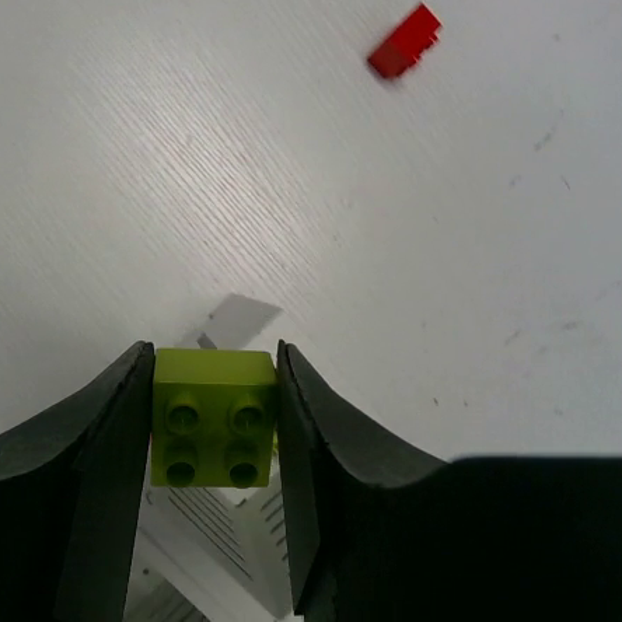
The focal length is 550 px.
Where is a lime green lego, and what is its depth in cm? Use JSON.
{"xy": [215, 419], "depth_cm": 13.4}
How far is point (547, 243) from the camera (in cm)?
37.0
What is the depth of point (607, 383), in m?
0.382
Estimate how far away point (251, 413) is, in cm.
13.4
